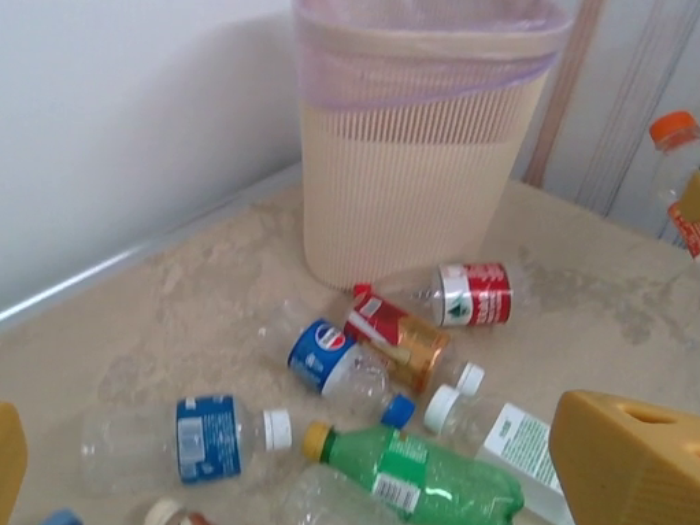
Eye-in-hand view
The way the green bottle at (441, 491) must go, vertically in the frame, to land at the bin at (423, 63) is up.
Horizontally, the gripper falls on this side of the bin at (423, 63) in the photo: left
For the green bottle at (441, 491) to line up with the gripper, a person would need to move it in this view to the left.
